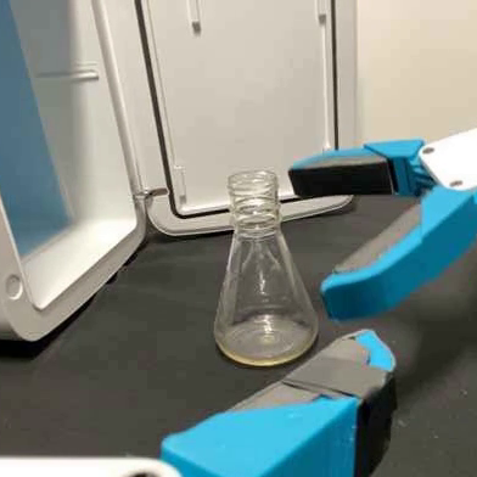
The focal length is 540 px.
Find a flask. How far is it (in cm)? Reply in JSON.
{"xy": [262, 293], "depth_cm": 37.8}
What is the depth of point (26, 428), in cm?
35.2
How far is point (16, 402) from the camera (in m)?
0.38
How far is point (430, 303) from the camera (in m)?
0.47
